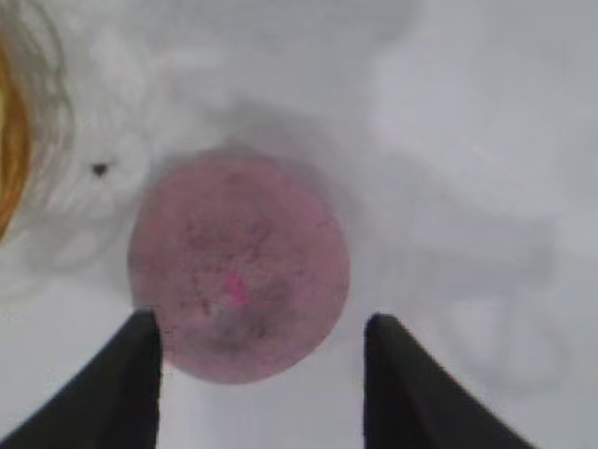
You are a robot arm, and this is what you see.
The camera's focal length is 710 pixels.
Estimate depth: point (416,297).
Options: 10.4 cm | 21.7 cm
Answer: 21.7 cm
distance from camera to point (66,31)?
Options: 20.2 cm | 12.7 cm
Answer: 20.2 cm
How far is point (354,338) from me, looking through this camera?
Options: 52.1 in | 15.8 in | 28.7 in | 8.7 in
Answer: 8.7 in
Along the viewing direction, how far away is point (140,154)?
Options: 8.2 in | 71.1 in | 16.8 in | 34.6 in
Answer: 8.2 in
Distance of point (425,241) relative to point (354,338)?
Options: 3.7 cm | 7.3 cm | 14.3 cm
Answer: 3.7 cm
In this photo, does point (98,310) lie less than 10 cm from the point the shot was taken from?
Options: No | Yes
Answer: No
